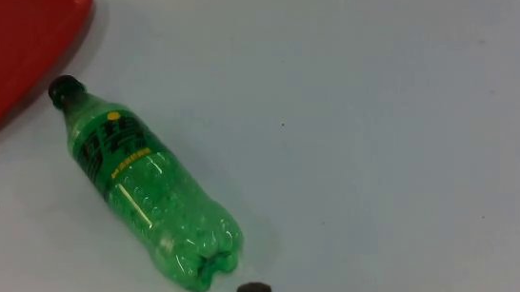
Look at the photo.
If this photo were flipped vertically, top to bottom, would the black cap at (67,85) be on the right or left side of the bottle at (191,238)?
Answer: Left.
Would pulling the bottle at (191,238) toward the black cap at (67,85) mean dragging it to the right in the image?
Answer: No.
